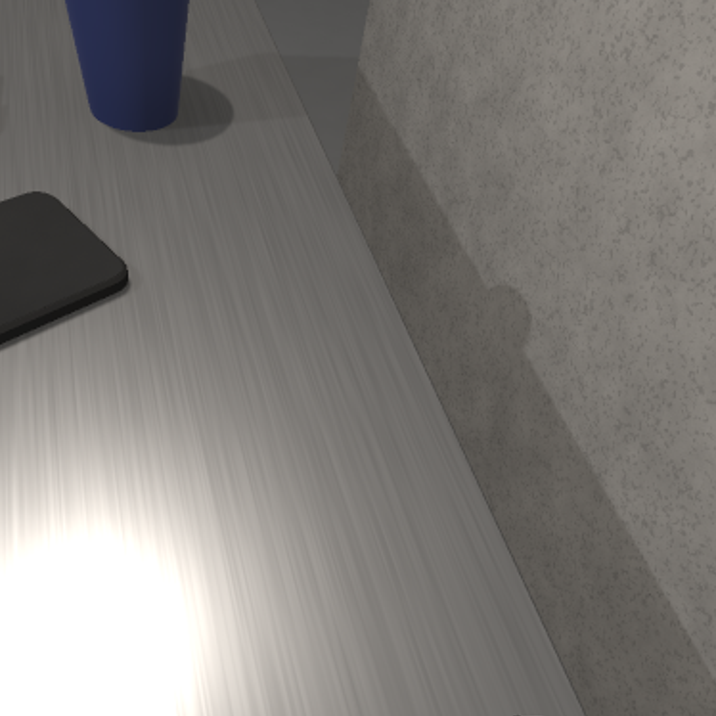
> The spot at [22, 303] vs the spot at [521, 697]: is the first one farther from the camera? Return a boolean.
true
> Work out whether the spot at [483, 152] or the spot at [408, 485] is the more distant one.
the spot at [483, 152]
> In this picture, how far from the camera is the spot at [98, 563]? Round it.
20 cm
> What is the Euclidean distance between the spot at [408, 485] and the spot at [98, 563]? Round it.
11 cm
